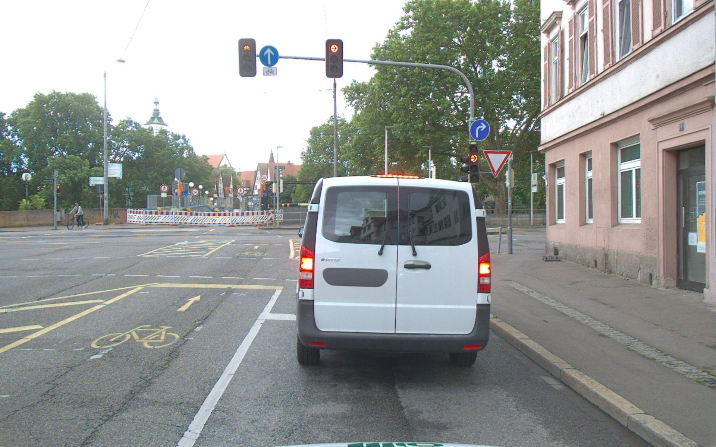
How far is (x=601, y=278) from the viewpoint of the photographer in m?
13.2

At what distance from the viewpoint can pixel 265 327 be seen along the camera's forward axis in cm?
807

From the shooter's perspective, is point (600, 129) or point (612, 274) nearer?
point (612, 274)

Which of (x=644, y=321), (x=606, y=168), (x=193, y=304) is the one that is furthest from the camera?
(x=606, y=168)

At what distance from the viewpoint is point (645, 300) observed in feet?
33.7

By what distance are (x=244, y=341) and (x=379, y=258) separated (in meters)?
2.65

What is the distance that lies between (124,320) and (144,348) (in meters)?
1.77

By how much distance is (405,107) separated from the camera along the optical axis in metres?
42.1

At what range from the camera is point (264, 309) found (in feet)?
31.0

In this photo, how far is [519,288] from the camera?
39.3ft

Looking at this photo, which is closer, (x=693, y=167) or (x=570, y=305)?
(x=570, y=305)

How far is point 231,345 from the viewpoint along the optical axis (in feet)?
22.9

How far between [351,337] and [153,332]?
3474 millimetres

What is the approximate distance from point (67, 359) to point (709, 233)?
9.69 meters

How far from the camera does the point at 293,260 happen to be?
17.7 meters

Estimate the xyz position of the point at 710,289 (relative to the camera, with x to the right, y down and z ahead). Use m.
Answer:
(5.67, 1.09, 9.84)

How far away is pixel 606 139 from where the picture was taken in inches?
567

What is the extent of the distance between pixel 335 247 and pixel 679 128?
8.29 m

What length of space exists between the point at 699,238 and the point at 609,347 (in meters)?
5.22

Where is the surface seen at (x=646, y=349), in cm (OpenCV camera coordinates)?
(325, 143, 693)

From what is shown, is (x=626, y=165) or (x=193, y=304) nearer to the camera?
(x=193, y=304)

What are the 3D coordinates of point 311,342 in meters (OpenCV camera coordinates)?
(-0.46, 1.04, 5.38)

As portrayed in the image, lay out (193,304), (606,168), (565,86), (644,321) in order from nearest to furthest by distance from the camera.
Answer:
(644,321)
(193,304)
(606,168)
(565,86)
